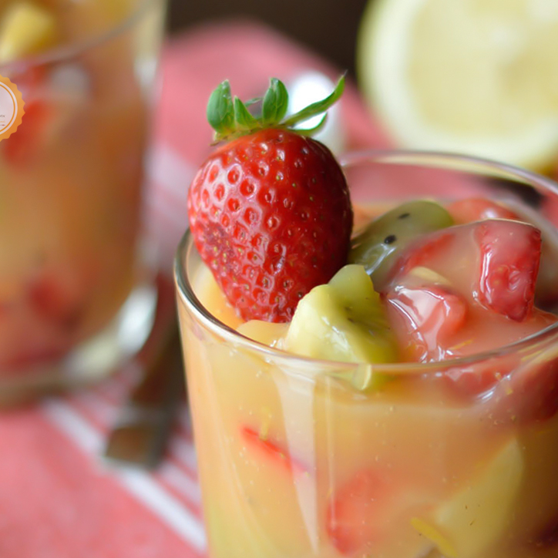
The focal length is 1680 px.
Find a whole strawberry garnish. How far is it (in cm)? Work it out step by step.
Position in the image: (269, 205)
Opposite edges: (271, 82), (276, 319)
Size in the image = √((276 - 271)² + (319 - 82)²) = 237 px
Physical size ≈ 3.5 cm
Distance = focal length · physical size / size in the image = 1680 · 3.5 / 237 = 24.8 cm
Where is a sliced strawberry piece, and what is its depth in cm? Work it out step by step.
Position in the image: (484, 262)
Opposite edges: (408, 249), (538, 273)
Size in the image = √((538 - 408)² + (273 - 249)²) = 132 px
Physical size ≈ 1.9 cm
Distance = focal length · physical size / size in the image = 1680 · 1.9 / 132 = 24.2 cm
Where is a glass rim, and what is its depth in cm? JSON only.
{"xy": [492, 353], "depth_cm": 23.9}
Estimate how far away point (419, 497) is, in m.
0.247
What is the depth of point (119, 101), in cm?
35.2
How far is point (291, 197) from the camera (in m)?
0.249
